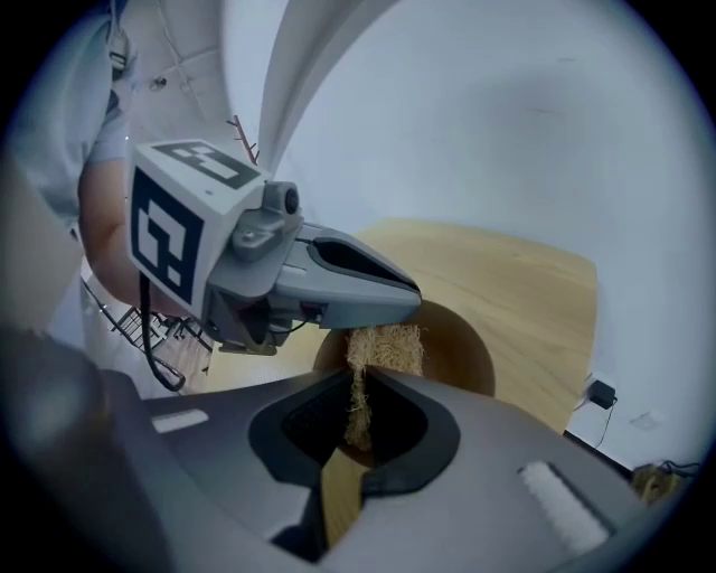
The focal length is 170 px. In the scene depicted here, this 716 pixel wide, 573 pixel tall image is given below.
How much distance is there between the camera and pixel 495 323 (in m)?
0.156

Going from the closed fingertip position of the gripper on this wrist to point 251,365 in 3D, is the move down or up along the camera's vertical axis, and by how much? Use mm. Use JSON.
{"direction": "down", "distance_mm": 62}

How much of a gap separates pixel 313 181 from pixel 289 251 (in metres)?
1.108

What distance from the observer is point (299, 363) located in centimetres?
18.9

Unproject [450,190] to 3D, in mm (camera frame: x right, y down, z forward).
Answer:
(218, -220, 343)

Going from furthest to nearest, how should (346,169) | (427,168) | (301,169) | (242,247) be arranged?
(301,169)
(346,169)
(427,168)
(242,247)

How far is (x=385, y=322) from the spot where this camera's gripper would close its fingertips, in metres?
0.038

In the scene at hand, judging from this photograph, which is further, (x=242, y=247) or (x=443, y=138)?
(x=443, y=138)

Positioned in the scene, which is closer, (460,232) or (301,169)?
(460,232)

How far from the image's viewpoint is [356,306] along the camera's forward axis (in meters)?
0.091

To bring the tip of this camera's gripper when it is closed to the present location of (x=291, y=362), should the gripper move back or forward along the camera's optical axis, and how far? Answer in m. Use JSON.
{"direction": "forward", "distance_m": 0.087}

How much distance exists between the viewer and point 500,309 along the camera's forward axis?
165 mm

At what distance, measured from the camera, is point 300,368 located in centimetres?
18.2

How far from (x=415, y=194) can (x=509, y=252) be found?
30.3 centimetres

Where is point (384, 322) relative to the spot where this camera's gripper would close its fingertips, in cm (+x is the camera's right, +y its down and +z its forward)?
(2.5, -2.5, 1.1)

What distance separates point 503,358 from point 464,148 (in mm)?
381

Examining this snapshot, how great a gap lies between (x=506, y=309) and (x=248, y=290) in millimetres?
243

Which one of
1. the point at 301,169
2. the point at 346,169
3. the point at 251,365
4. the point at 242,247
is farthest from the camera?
the point at 301,169

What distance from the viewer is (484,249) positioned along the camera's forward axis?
10.26 inches

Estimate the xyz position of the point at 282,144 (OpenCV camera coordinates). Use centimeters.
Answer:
(-59.7, -108.9, 104.1)

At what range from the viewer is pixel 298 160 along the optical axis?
0.974 metres

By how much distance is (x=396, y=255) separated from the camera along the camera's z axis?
34.0cm

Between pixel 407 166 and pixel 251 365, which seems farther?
pixel 407 166

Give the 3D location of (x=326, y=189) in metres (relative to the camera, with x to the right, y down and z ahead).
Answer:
(-0.186, -0.539, 0.890)

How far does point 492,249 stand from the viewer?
0.832 ft

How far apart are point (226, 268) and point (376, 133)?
1.864ft

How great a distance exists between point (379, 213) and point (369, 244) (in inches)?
10.30
